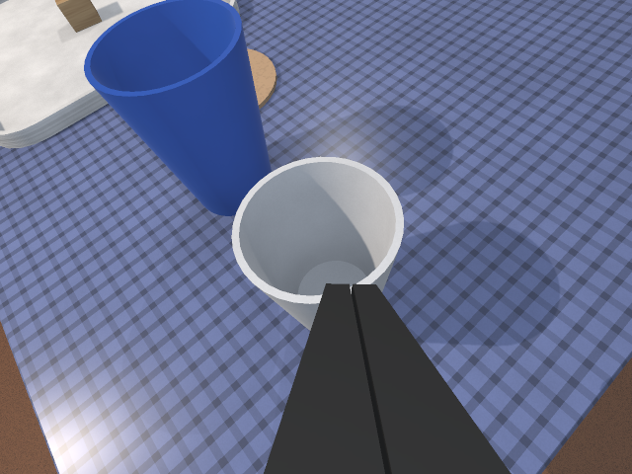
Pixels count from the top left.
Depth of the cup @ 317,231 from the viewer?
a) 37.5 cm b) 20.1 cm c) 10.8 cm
b
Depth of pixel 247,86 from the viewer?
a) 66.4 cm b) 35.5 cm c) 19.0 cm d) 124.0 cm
c
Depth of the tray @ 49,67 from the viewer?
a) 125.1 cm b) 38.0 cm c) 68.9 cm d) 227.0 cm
b
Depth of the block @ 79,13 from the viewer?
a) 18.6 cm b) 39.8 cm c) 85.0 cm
b
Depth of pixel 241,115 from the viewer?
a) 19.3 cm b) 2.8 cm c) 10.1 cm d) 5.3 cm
a
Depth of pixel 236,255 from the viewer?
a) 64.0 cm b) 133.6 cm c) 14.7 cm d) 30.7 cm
c
